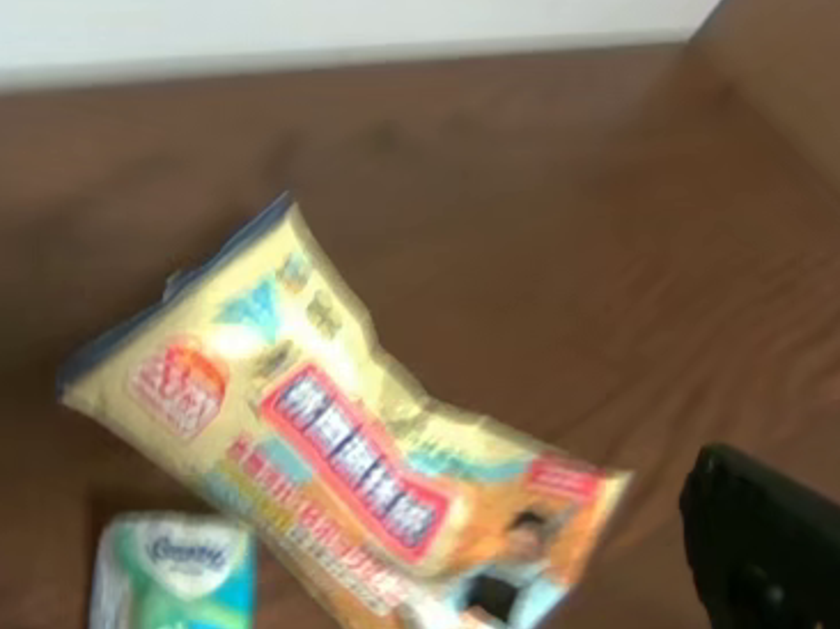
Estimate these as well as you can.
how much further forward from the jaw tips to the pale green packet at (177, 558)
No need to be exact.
11 cm

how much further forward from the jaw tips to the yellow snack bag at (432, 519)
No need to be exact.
14 cm

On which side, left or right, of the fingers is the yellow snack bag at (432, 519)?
Right

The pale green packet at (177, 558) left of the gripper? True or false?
True

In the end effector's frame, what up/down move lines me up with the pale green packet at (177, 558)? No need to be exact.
Down: 14 cm

